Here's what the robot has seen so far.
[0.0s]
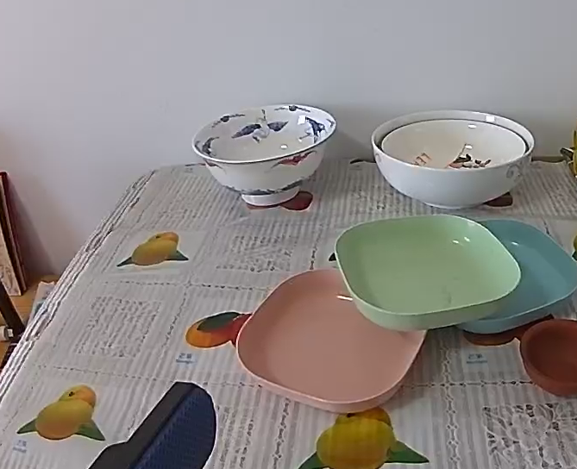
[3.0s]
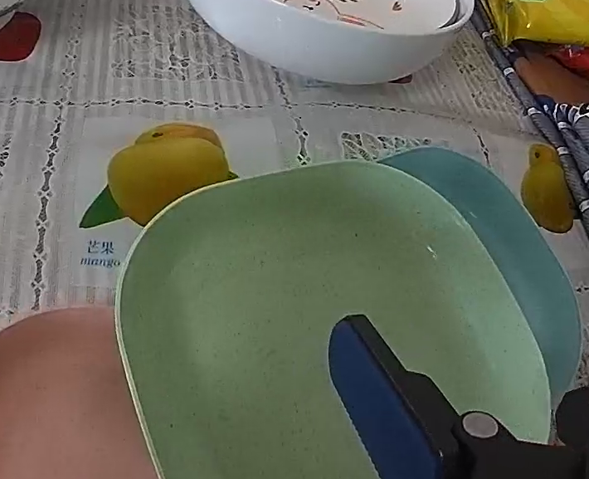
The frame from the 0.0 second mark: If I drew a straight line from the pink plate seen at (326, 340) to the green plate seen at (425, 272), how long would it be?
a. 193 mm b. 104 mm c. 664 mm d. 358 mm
b

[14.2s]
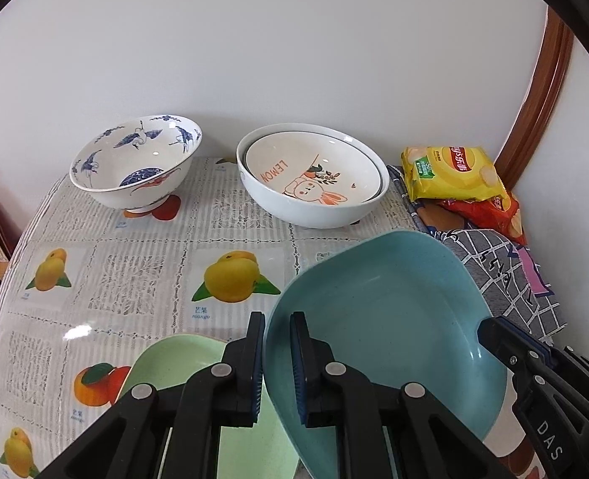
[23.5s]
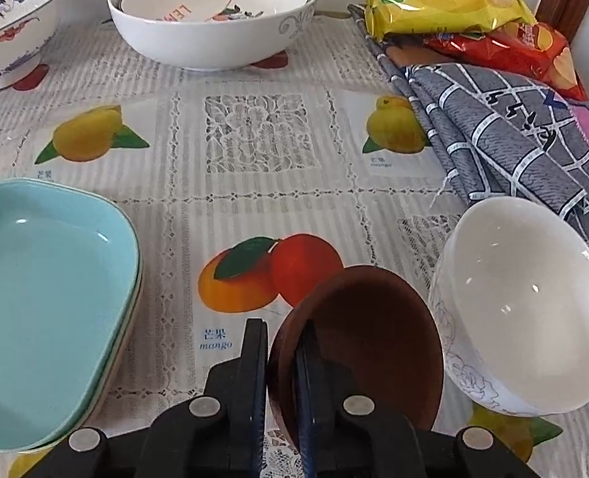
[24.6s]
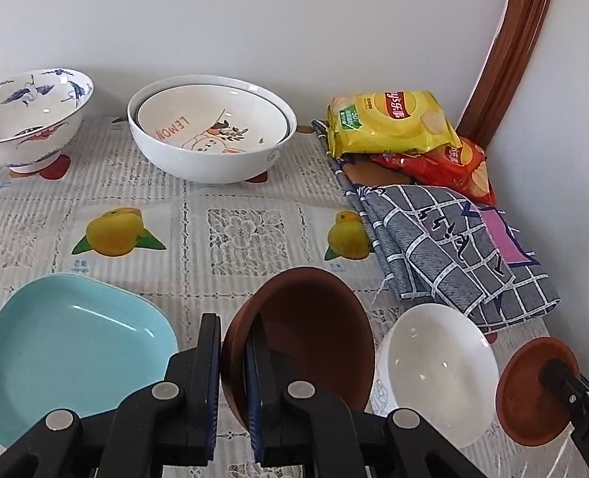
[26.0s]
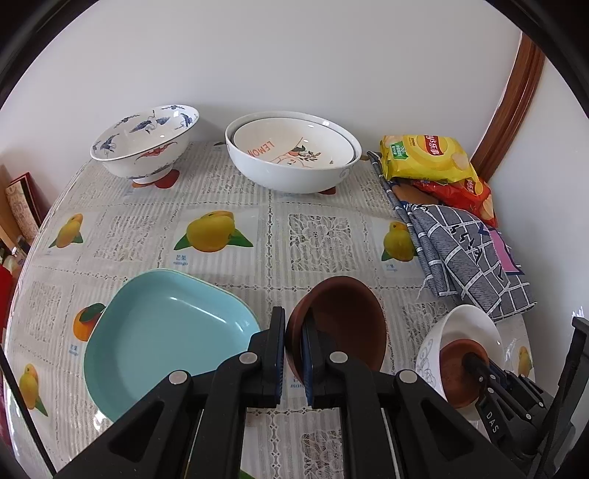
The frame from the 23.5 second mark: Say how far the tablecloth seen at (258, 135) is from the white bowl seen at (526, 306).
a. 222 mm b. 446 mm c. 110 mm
a

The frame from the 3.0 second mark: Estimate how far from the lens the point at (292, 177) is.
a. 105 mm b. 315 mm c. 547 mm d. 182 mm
d

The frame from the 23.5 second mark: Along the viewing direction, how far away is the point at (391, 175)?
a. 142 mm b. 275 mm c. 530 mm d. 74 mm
b

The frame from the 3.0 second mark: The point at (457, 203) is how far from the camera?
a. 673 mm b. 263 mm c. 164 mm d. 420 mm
b

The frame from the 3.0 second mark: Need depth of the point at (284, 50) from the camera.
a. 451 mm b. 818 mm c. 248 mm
c

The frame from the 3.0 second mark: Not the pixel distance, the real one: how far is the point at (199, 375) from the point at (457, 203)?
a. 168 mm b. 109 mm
a

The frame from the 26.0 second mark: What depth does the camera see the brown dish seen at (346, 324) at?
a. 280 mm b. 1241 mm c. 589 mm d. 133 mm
d

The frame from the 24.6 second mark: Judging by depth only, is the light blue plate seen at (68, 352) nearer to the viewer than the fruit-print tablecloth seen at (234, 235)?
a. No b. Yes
b

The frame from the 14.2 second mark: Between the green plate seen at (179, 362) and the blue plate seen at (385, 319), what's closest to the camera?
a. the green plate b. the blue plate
b

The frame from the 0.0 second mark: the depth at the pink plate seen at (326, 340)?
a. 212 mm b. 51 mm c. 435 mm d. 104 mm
c

